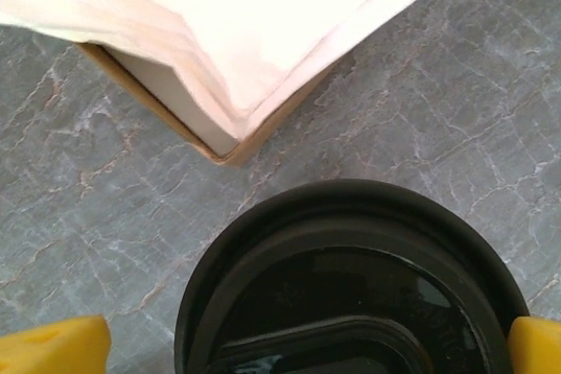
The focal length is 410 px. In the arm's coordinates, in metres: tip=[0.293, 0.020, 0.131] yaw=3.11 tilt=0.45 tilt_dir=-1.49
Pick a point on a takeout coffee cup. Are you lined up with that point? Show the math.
Takeout coffee cup: pixel (347, 323)
Spot straight below the gripper: (312, 329)
Error right in the picture ≈ 0.008 m
Error up in the picture ≈ 0.002 m
Picture right, in the arm's axes = (cos(yaw), sin(yaw)) = (cos(3.11), sin(3.11)) = (-1.000, 0.032)
Picture up, in the arm's axes = (-sin(yaw), cos(yaw)) = (-0.032, -1.000)
Move = error right × picture right + error up × picture up = 0.008 × (-1.000, 0.032) + 0.002 × (-0.032, -1.000) = (-0.008, -0.002) m
New position = tip + move = (0.293, 0.020) + (-0.008, -0.002) = (0.285, 0.018) m
Distance to move = √((-0.008)² + (-0.002)²) = 0.008 m
Lined up (within 0.02 m)? 0.008 < 0.02, so yes
